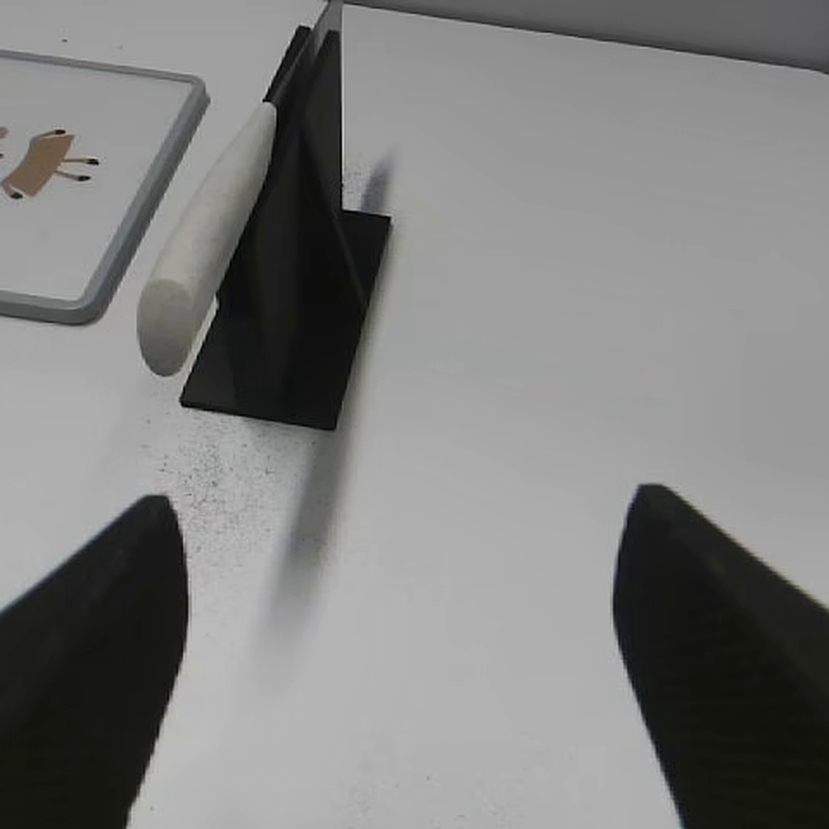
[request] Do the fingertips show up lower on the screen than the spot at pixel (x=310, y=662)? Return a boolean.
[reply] False.
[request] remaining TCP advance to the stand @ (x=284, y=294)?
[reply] 10.7 inches.
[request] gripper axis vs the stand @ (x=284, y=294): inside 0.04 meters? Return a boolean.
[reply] false
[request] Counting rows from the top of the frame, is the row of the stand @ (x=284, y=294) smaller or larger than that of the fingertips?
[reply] Smaller.
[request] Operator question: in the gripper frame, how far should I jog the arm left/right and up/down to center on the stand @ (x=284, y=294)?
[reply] 2.1 inches left, 2.0 inches down.
